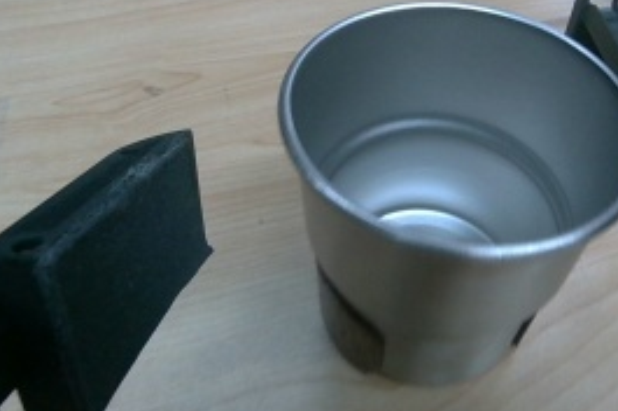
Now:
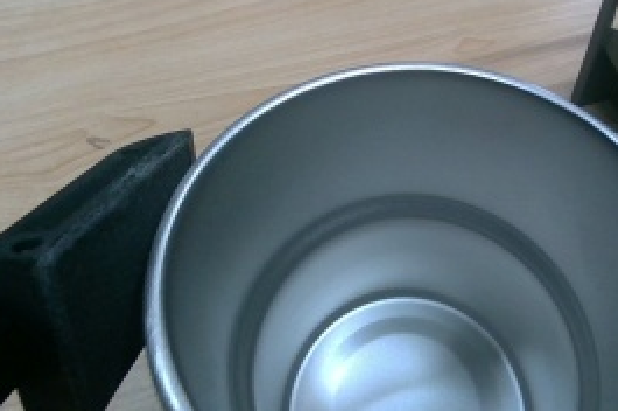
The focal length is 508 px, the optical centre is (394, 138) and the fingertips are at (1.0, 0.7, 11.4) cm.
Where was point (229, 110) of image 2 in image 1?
[266, 67]
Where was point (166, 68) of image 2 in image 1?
[207, 33]
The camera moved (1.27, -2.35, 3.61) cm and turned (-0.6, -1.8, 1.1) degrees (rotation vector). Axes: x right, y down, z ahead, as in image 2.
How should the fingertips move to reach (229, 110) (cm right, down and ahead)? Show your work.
Same point in image 1: (266, 67)
Lens distortion: small
With the camera's turn undone = (266, 67) rotated by (0.6, 1.8, -1.1) degrees = (281, 64)
Shift in x = 281 - 229 = 52 px
Pixels from centre = 281 - 394 = -113 px
Depth = (focal length · move right - pixels from centre · move ahead) / shift = (508 · 1.27 - (-113) · 3.61) / 52 = (645.16 - (-407.93)) / 52 = 1053.09 / 52 = 20.3 cm
Right of the camera = (x - centre x) · depth / focal length = (229 - 394) · 20.3 / 508 = -6.6 cm
Down from the camera = (y - centre y) · depth / focal length = (110 - 138) · 20.3 / 508 = -1.1 cm
From the fingertips = (right, down, depth) - fingertips = (-6.6, -1.1, 20.3) - (1.0, 0.7, 11.4) = (-7.6, -1.8, 8.9) cm
Between the fingers? no
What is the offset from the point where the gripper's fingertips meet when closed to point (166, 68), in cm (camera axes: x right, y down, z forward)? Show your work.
Same point in image 1: (207, 33)
Lens distortion: small
With the camera's turn undone = (207, 33) rotated by (0.6, 1.8, -1.1) degrees = (223, 32)
Shift in x = 223 - 166 = 57 px
Pixels from centre = 223 - 394 = -171 px
Depth = (focal length · move right - pixels from centre · move ahead) / shift = (508 · 1.27 - (-171) · 3.61) / 57 = (645.16 - (-617.31)) / 57 = 1262.47 / 57 = 22.1 cm
Right of the camera = (x - centre x) · depth / focal length = (166 - 394) · 22.1 / 508 = -9.9 cm
Down from the camera = (y - centre y) · depth / focal length = (68 - 138) · 22.1 / 508 = -3.0 cm
From the fingertips = (right, down, depth) - fingertips = (-9.9, -3.0, 22.1) - (1.0, 0.7, 11.4) = (-10.9, -3.7, 10.7) cm
Between the fingers? no
